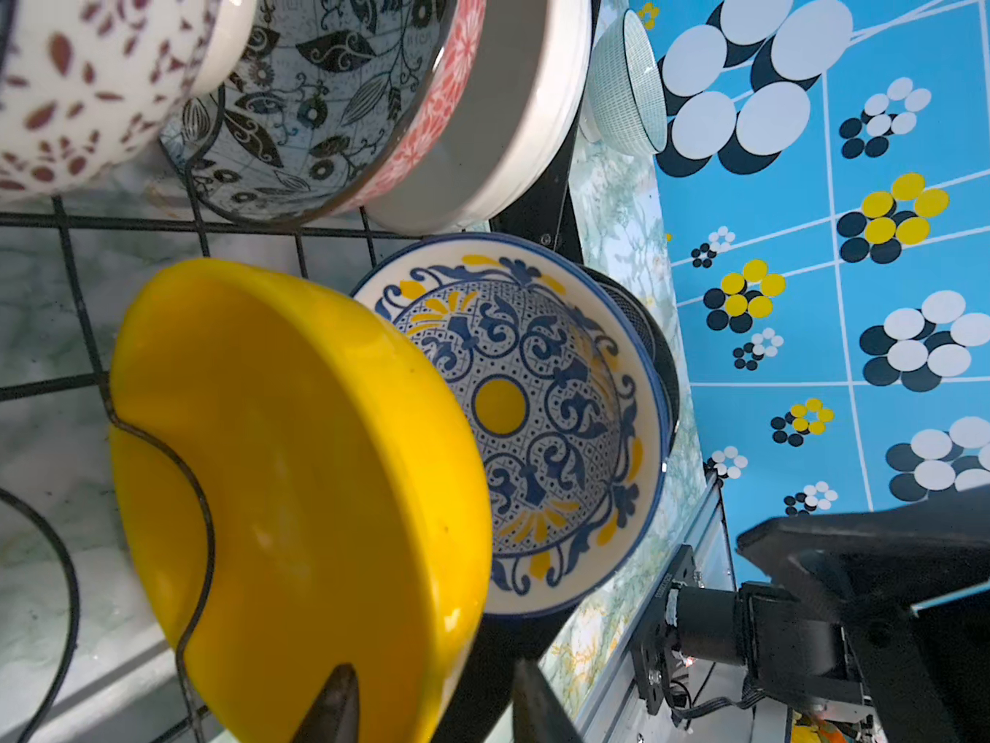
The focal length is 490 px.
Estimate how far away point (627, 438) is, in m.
0.155
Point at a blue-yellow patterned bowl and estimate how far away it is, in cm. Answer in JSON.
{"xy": [538, 354], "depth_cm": 19.2}
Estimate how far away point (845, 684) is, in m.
0.378
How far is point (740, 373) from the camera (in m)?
0.687
